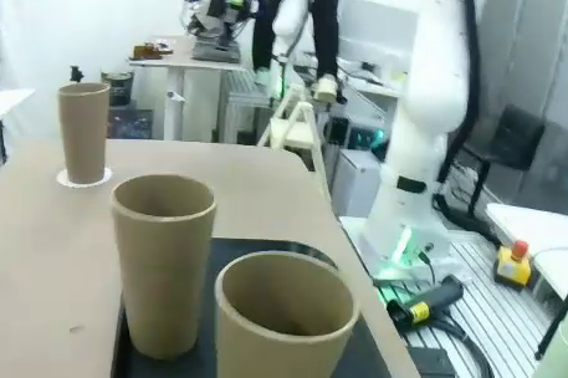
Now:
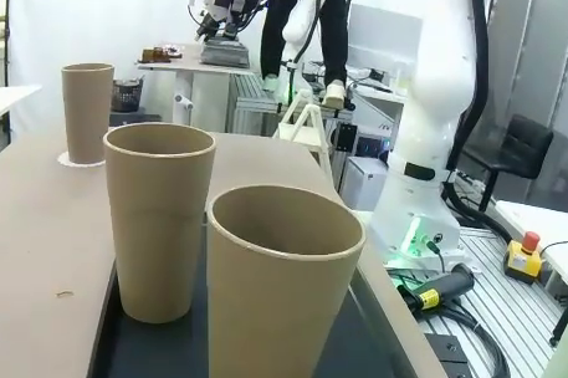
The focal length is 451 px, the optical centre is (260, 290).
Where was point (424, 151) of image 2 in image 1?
[416, 164]
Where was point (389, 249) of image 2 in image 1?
[381, 258]
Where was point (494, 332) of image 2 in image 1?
[481, 343]
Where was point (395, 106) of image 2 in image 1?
[388, 99]
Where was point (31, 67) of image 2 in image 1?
[23, 64]
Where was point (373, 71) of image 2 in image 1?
[364, 63]
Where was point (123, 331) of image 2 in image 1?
[135, 370]
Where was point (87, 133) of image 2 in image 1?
[86, 154]
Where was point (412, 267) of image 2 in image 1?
[403, 278]
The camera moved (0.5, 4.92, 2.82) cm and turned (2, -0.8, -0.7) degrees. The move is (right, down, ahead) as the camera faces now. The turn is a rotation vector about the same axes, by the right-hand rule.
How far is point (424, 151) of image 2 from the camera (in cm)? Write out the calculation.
In image 1: (416, 164)
Lens distortion: too large to triangulate
Depth ≈ 71.4 cm
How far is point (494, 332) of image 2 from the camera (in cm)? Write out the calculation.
In image 1: (481, 343)
Lens distortion: too large to triangulate
Depth ≈ 69.7 cm
